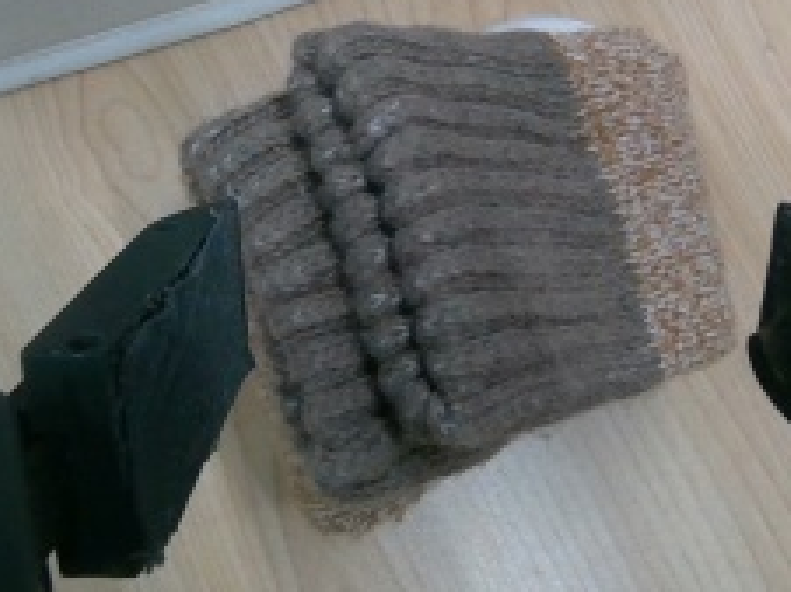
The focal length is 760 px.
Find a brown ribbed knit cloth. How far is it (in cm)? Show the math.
Location: (460, 176)
Endpoints: (400, 30), (544, 421)
Size in the image = √((544 − 400)² + (421 − 30)²) = 417 px
Actual size ≈ 8.1 cm
Depth = focal length × actual size ÷ size in the image = 760 × 8.1 ÷ 417 = 14.8 cm
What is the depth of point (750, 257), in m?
0.253
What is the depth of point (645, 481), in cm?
22.4
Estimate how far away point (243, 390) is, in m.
0.201
